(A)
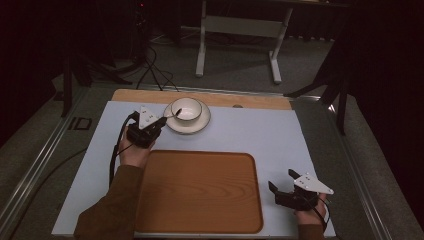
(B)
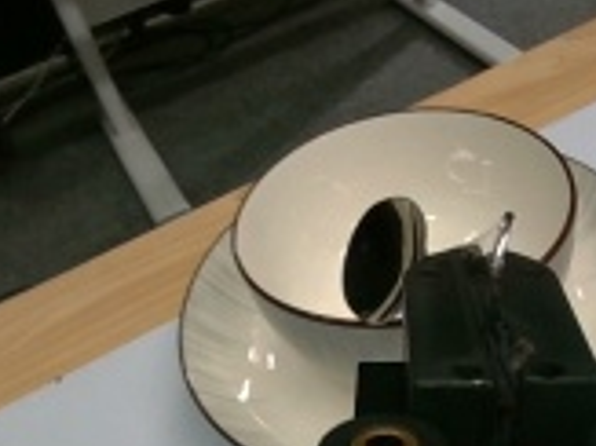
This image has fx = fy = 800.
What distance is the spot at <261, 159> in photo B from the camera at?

5.3 ft.

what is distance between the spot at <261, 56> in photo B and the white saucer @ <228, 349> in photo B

5.6 ft.

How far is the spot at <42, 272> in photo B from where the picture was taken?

5.0 ft.

